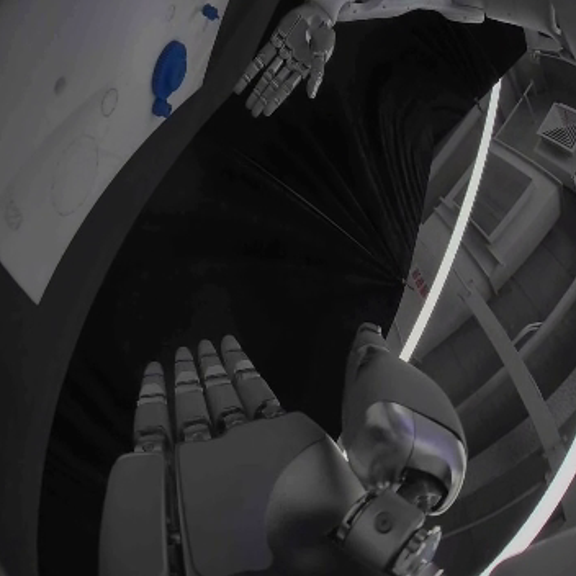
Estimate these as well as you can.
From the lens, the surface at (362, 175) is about 98.7 cm away.
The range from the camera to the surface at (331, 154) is 89.2 cm.
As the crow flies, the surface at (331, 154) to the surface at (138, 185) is 81.1 cm.
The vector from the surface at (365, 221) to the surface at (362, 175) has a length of 18.5 cm.
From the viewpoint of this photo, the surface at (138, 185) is 29.6 cm away.
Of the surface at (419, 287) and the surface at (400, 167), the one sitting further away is the surface at (419, 287).
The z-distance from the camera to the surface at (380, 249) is 112.7 cm.
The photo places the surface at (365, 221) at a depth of 105.3 cm.
